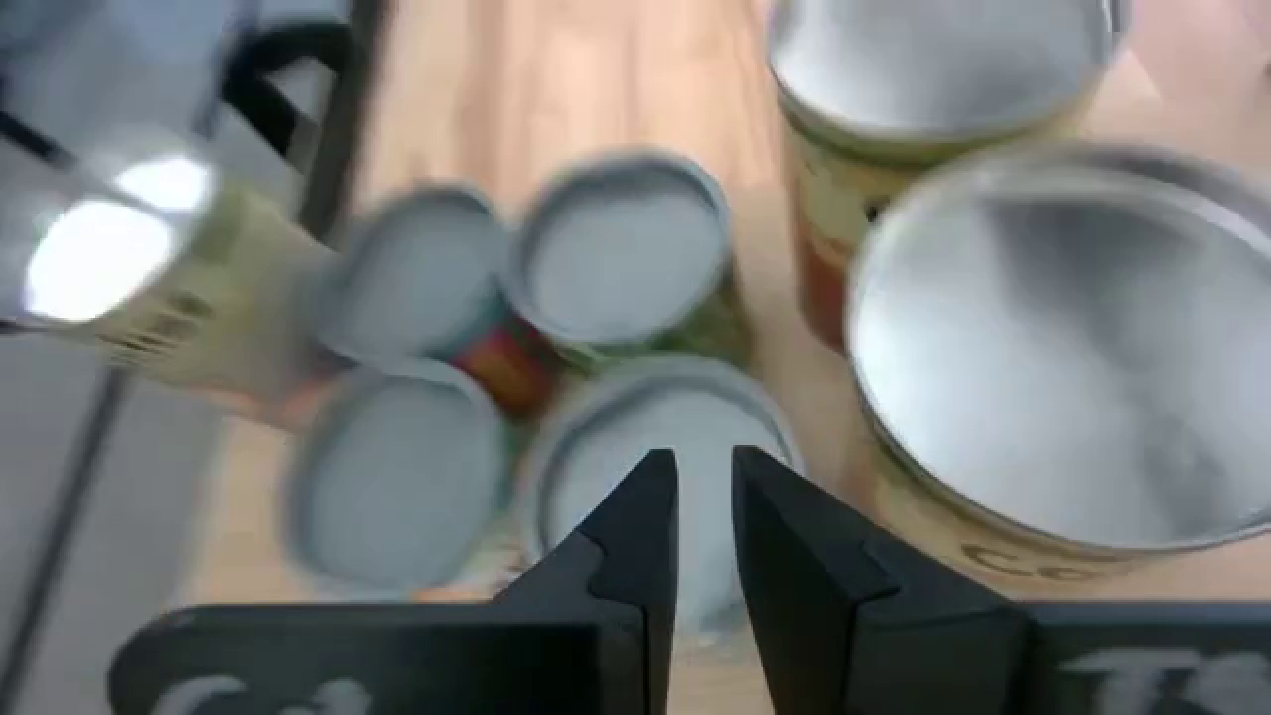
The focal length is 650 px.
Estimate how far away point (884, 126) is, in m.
0.12
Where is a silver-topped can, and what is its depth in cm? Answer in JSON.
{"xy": [620, 267], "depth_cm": 17.0}
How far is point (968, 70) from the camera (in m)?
0.12
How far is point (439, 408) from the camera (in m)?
0.17
